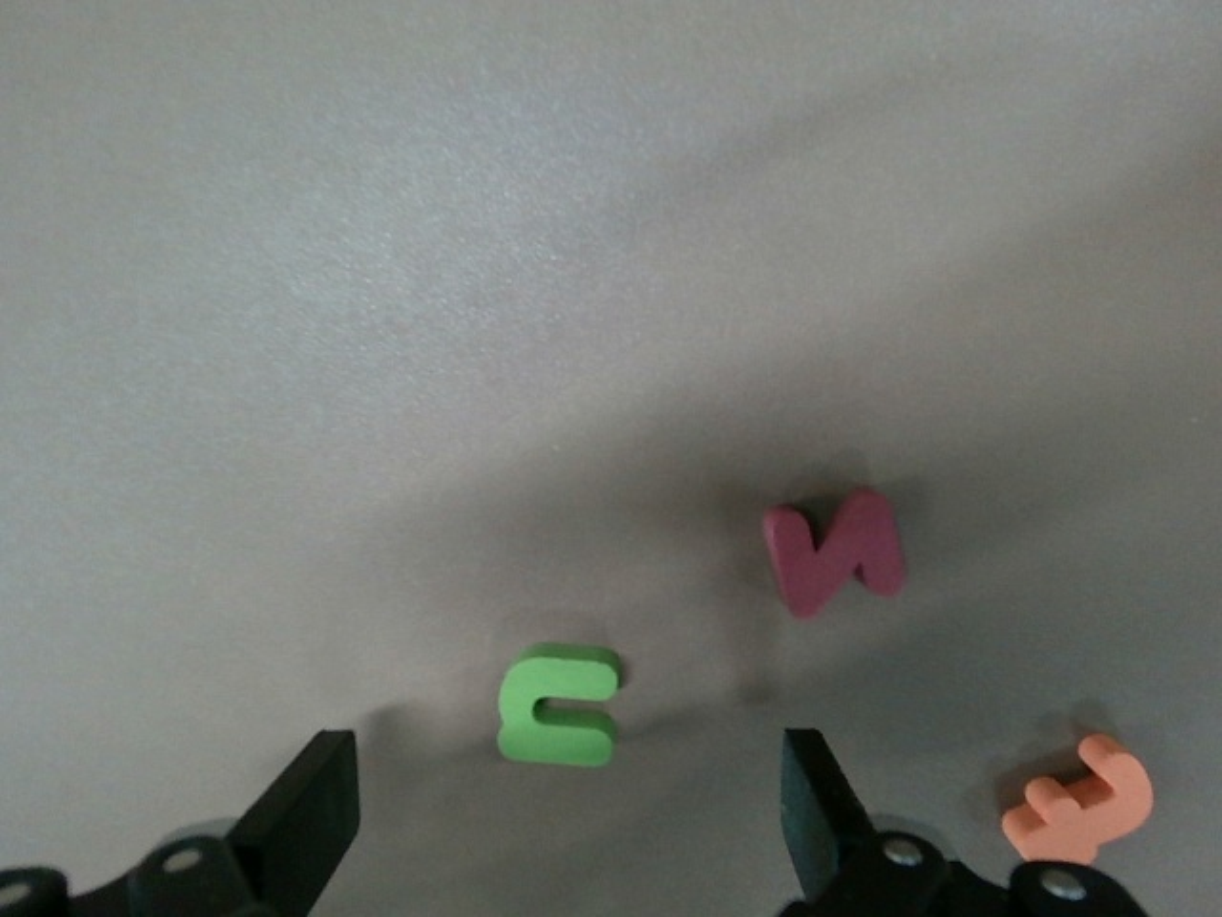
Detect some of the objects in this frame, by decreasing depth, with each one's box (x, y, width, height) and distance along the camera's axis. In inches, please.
1. orange foam number: [1002, 734, 151, 131], 6.1 in
2. green foam letter: [498, 644, 123, 122], 6.1 in
3. dark pink foam letter: [764, 489, 141, 130], 5.8 in

